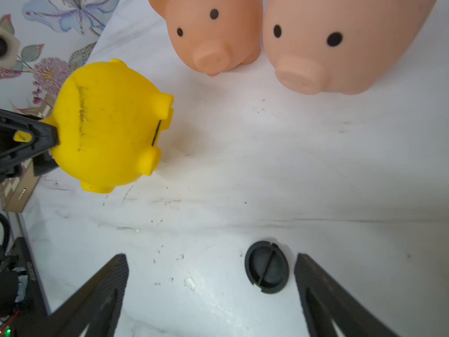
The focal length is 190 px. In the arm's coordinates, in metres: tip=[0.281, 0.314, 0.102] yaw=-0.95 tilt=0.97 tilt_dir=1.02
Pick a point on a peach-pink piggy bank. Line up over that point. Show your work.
Peach-pink piggy bank: at (337, 38)
Spot straight below the gripper: (259, 258)
Gap right in the image ≈ 0.077 m
Gap up in the image ≈ 0.111 m
Image right, in the arm's axes = (cos(yaw), sin(yaw)) = (cos(-0.95), sin(-0.95)) = (0.582, -0.813)
Image up, in the arm's axes = (-sin(yaw), cos(yaw)) = (0.813, 0.582)
Move = gap right × image right + gap up × image up = 0.077 × (0.582, -0.813) + 0.111 × (0.813, 0.582) = (0.135, 0.002) m
New position = tip + move = (0.281, 0.314) + (0.135, 0.002) = (0.416, 0.316) m
Length of the move = √(0.135² + 0.002²) = 0.135 m
Already lined up (within 0.02 m)? 0.135 ≥ 0.02, so no
